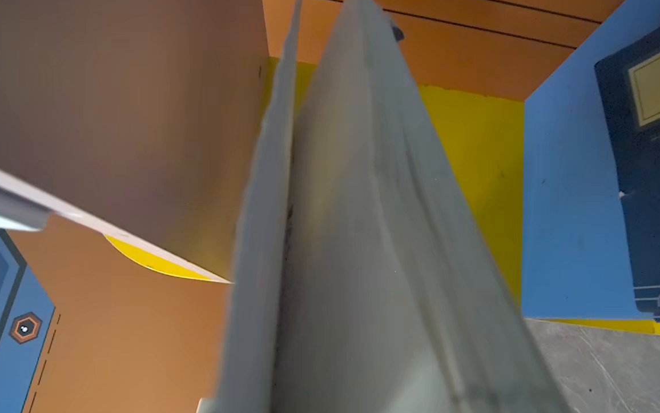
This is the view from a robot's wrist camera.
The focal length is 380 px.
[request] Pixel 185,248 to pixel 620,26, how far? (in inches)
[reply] 12.2 in
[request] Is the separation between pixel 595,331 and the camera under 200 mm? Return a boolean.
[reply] False
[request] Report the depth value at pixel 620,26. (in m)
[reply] 0.259 m
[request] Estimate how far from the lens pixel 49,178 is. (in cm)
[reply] 9.6 cm
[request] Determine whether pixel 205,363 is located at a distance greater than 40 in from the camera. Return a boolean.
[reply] False
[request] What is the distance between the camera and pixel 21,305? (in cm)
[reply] 65.7 cm
